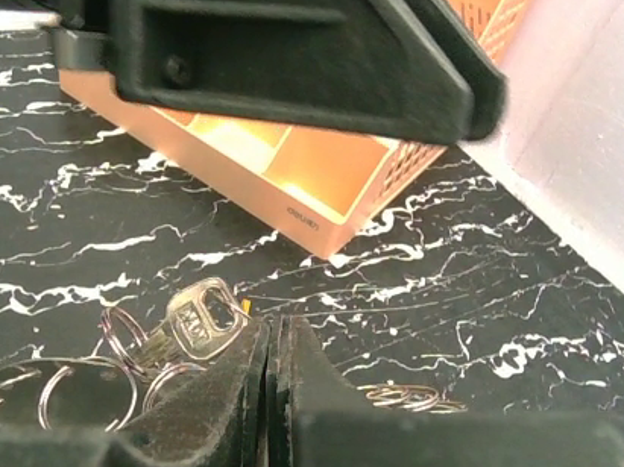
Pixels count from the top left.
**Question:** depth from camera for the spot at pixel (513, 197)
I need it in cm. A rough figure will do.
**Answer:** 65 centimeters.

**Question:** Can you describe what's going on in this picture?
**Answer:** A dark gripper reaches over a black, marble-patterned surface, with its jaws near a metal key and some metal rings. Behind them is an orange plastic organizer with compartments, and a pale surface is visible at the right. A few thin loops of wire or rings also lie to the right of the gripper's tips.

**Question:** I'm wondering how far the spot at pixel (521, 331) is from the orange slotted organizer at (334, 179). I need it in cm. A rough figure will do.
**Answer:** 20 centimeters.

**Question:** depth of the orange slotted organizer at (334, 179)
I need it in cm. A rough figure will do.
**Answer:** 53 centimeters.

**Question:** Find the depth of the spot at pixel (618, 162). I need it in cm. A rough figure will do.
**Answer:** 59 centimeters.

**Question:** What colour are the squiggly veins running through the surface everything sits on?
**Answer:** White

